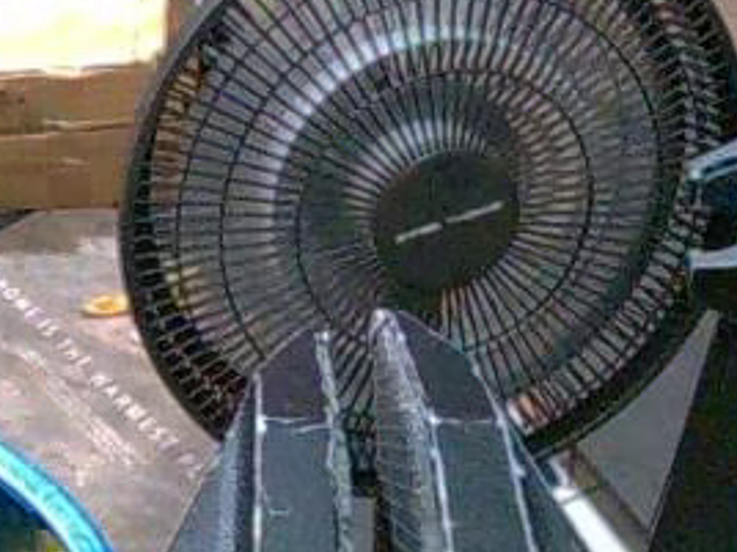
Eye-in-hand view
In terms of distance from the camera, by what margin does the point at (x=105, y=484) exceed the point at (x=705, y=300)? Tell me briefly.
Just about 87.2 centimetres.

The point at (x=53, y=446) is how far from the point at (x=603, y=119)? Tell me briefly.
Just about 68.4 centimetres.

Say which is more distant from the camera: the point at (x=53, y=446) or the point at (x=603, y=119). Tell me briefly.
The point at (x=53, y=446), by depth.

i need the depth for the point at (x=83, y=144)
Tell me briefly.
Roughly 124.6 centimetres.

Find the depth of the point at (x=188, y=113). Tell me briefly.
Somewhere near 54.4 centimetres.

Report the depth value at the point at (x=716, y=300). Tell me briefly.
17.7 centimetres from the camera.

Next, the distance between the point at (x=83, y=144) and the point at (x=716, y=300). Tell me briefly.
Roughly 114.3 centimetres.

